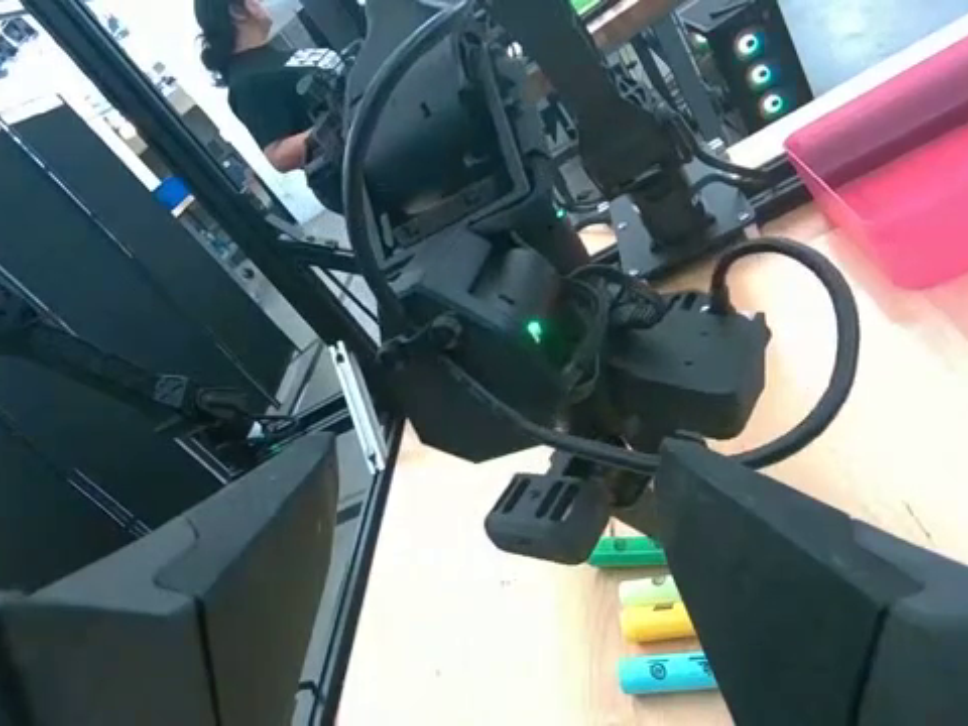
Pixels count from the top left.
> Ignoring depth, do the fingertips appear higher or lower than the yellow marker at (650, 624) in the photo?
higher
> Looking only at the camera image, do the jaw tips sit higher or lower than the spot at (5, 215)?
lower
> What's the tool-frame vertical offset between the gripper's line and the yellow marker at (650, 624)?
down 8.0 in
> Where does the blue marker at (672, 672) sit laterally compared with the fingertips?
right 4.3 in
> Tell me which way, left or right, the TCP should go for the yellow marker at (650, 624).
right
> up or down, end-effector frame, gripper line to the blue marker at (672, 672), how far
down 8.1 in
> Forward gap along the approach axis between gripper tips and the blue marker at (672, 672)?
approx. 6.1 in
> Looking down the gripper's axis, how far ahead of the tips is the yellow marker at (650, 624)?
approx. 7.3 in
